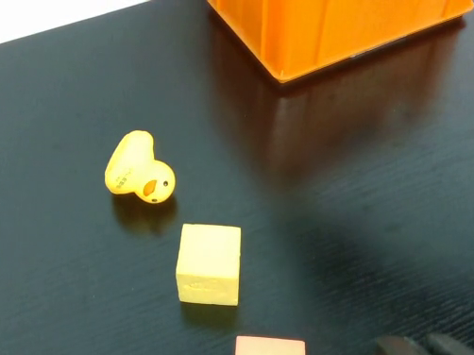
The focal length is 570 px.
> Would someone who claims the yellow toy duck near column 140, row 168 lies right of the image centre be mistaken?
yes
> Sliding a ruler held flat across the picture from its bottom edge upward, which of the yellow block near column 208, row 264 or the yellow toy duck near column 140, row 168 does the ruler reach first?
the yellow block
